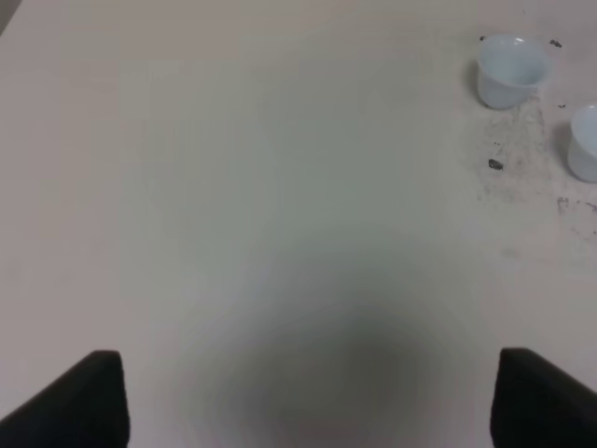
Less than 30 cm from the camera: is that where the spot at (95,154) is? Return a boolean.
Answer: False
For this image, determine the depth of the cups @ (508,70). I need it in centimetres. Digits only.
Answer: 46.1
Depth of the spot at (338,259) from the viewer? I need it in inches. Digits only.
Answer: 15.3
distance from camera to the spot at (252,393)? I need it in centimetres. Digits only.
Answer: 33.7
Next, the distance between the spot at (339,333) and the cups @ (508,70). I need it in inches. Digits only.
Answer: 10.3
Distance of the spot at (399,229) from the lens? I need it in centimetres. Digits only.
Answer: 40.5
